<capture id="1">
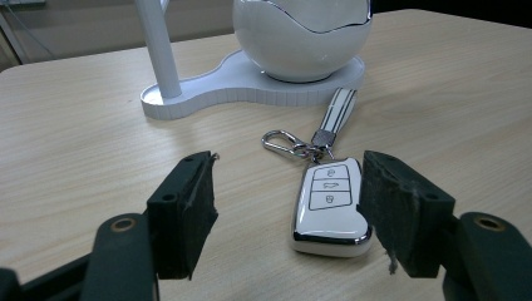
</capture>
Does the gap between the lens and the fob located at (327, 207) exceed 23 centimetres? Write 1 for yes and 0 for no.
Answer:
0
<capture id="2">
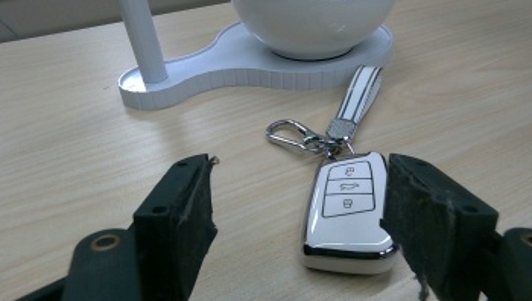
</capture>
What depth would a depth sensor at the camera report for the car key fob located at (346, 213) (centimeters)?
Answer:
14.3 centimetres
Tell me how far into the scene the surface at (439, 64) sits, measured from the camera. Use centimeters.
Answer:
28.2 centimetres
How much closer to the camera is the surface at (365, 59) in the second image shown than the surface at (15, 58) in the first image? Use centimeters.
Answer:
86.5 centimetres
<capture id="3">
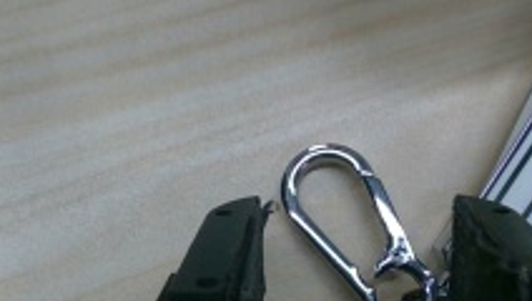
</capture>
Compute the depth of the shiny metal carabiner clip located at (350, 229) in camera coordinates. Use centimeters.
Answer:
12.4 centimetres
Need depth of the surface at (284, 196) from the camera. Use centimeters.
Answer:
12.3 centimetres
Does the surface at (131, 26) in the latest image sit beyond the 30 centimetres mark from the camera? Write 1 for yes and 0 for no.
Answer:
0
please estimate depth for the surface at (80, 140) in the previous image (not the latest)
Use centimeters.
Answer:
22.7 centimetres
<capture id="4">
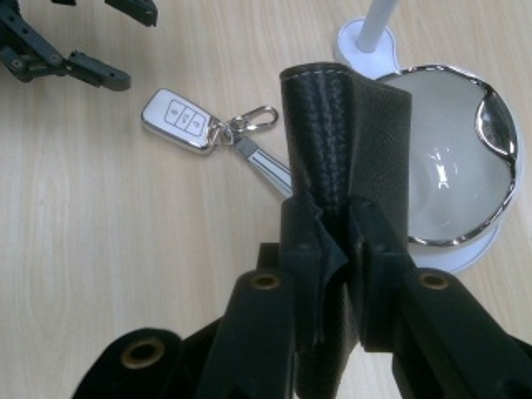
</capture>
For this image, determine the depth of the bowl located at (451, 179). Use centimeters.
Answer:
24.9 centimetres
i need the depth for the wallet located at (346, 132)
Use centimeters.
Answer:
9.6 centimetres
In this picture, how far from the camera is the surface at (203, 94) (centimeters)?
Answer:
33.8 centimetres
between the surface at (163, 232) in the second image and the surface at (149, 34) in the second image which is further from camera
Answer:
the surface at (149, 34) in the second image
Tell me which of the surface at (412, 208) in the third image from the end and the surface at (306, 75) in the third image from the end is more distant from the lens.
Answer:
the surface at (306, 75) in the third image from the end
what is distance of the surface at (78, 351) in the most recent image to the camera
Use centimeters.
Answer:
29.2 centimetres
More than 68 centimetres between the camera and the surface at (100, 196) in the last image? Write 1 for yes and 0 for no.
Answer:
0
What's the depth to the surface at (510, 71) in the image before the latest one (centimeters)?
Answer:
13.4 centimetres
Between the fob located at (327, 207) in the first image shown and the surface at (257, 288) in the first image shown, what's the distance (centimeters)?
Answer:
5.4 centimetres
